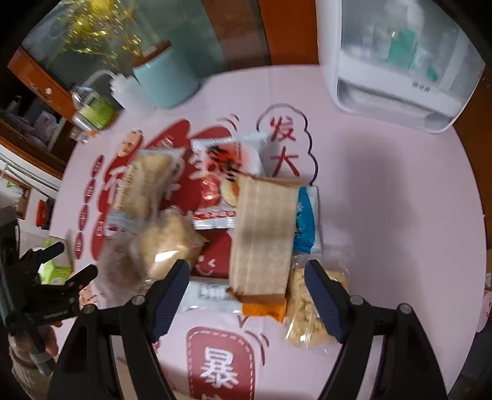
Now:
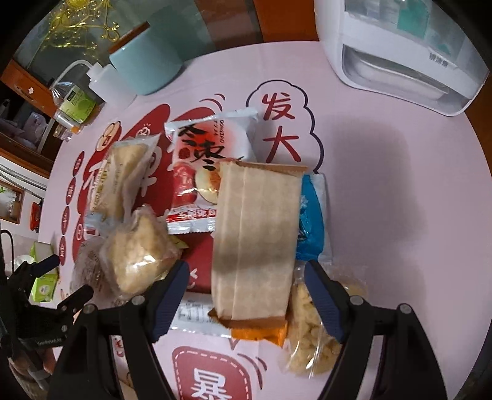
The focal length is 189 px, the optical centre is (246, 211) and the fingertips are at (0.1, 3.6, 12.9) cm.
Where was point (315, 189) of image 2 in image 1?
[309, 198]
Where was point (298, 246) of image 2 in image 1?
[295, 240]
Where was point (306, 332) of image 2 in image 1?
[301, 307]
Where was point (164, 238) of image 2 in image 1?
[191, 232]
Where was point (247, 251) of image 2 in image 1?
[258, 242]
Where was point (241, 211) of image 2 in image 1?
[254, 213]
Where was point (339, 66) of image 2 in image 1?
[335, 94]
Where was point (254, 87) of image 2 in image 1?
[263, 110]
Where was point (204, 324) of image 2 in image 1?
[221, 302]
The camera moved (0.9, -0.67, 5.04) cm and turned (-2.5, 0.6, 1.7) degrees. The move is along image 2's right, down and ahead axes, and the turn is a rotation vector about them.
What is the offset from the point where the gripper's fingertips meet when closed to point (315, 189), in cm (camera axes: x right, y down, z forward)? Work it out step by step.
In image 1: (309, 198)
Lens distortion: small
With the camera's turn undone = (309, 198) rotated by (2.5, -0.6, -1.7) degrees = (307, 188)
Parallax in x = 307 - 315 = -8 px, too small to triangulate
Depth ≈ 15.5 cm
Right of the camera ≈ 6.0 cm
Down from the camera ≈ -2.0 cm
Offset = (right, down, depth) - fingertips = (6.0, -2.0, 15.5) - (0.1, 3.6, 12.9) = (5.9, -5.6, 2.6) cm
Between the fingers? no
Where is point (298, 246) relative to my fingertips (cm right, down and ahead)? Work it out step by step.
In image 1: (295, 240)
Lens distortion: small
With the camera's turn undone = (295, 240) rotated by (2.5, -0.6, -1.7) degrees = (293, 230)
Parallax in y = 230 - 246 = -16 px
Pixels from centre = 230 - 211 = 19 px
Depth = (focal length * move down - pixels from centre * move ahead) / parallax = (189 * (-0.67) - 19 * 5.04) / (-16) = (-126.63 - 95.76) / (-16) = -222.39 / (-16) = 13.9 cm
Right of the camera ≈ 4.0 cm
Down from the camera ≈ 2.6 cm
Offset = (right, down, depth) - fingertips = (4.0, 2.6, 13.9) - (0.1, 3.6, 12.9) = (3.9, -1.0, 1.0) cm
Between the fingers? maybe
